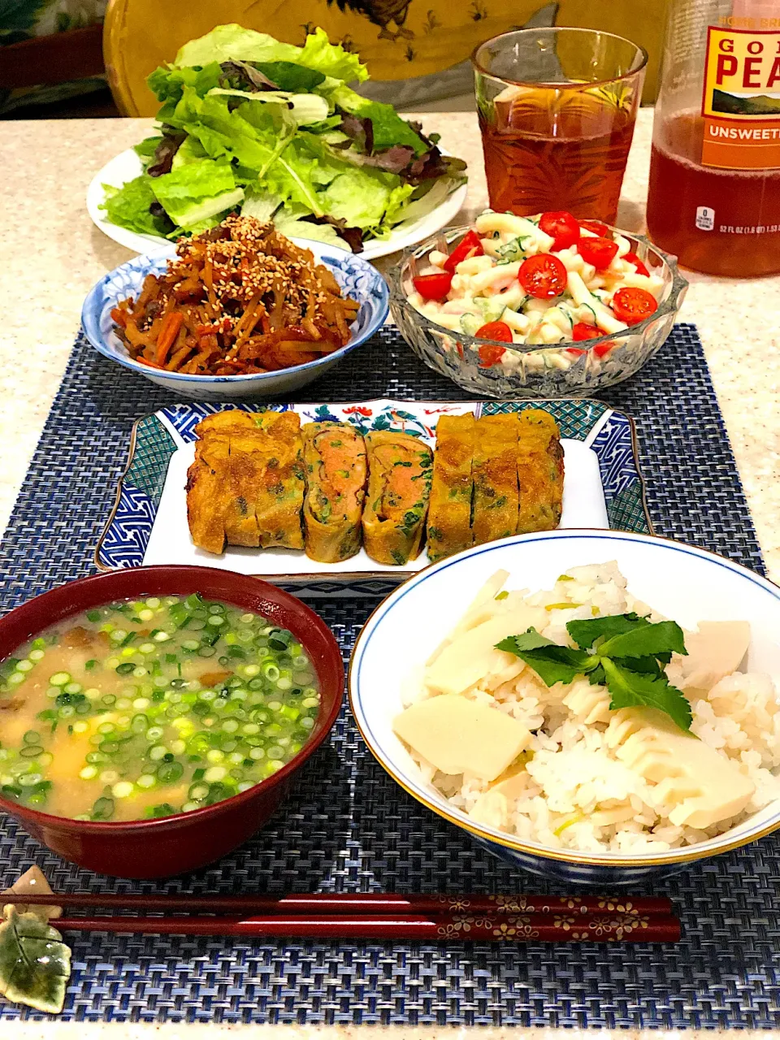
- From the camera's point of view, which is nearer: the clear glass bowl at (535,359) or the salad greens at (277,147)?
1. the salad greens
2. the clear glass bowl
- 2
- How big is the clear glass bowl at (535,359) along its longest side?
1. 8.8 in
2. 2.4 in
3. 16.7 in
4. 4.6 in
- 4
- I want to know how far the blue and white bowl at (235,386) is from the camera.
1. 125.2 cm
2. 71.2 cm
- 2
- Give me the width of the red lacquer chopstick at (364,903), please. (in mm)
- 7 mm
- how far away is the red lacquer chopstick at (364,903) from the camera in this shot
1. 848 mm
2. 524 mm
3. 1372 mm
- 2
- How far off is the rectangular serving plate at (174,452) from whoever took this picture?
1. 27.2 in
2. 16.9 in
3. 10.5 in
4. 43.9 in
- 1
